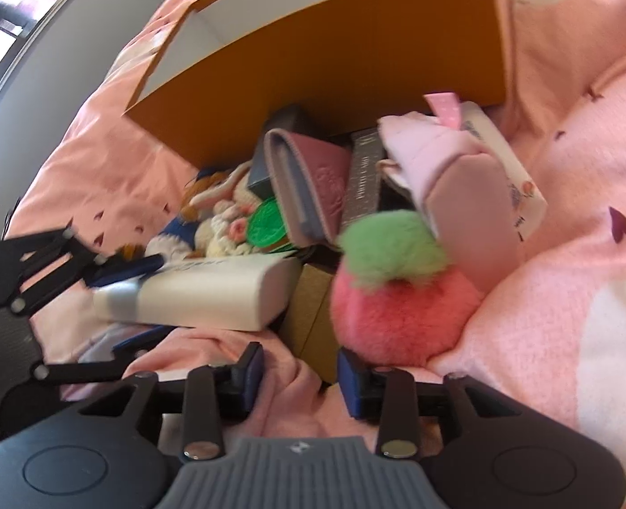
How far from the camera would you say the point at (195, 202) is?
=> 10.4 inches
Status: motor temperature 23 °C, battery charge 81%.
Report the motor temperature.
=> The motor temperature is 23 °C.
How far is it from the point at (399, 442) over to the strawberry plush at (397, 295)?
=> 3.5 inches
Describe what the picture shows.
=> A gripper's dark jaws reach toward an orange-brown box and a pile of small items, including a fluffy ball, a pink pouch and a white container, on pink patterned bedding.
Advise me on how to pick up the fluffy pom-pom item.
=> Grip it gently around its sides.
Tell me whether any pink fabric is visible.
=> Yes, there is.
